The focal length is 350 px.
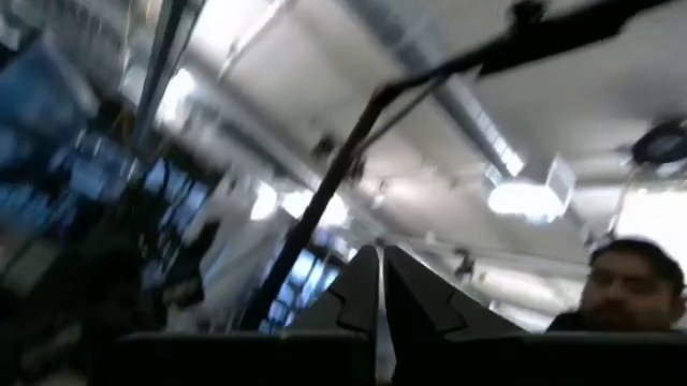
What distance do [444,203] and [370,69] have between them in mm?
1338

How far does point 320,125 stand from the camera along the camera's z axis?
9.279 ft

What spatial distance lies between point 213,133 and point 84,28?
3.926ft

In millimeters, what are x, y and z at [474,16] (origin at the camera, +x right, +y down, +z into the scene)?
(555, -777, 1485)

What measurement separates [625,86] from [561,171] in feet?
2.02

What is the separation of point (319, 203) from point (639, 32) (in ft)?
4.50

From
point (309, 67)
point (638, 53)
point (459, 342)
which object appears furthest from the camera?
point (309, 67)

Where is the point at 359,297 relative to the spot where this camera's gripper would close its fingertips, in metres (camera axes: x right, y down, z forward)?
(-0.007, 0.002, -0.038)

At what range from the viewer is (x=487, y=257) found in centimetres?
333.1

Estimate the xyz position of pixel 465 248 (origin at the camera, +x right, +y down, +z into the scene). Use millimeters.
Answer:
(1176, 508, 3427)

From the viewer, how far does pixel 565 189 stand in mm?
1971

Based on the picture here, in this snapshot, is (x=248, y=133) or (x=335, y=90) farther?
(x=248, y=133)

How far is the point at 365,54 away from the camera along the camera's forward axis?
6.653ft

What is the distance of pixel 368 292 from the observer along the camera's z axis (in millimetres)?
74

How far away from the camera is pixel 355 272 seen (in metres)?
0.08

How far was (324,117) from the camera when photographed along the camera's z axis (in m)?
2.71

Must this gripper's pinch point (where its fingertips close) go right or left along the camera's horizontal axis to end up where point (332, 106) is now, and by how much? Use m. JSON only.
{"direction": "left", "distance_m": 0.113}

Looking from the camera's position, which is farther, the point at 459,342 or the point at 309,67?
the point at 309,67

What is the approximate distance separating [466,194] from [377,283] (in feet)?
9.02

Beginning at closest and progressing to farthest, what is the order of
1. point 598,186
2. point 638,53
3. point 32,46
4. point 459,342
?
point 459,342 < point 638,53 < point 598,186 < point 32,46

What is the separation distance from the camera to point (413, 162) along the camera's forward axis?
2638 mm

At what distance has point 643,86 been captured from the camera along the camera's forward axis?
4.651 feet

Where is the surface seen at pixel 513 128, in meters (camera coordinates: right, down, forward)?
(0.923, -0.379, 1.907)

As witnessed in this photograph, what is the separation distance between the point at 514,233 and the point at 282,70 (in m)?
2.21

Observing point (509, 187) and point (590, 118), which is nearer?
point (590, 118)

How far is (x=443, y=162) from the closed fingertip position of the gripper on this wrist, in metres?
2.47

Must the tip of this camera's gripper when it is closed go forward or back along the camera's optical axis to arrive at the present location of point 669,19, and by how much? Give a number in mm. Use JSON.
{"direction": "forward", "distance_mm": 1090}
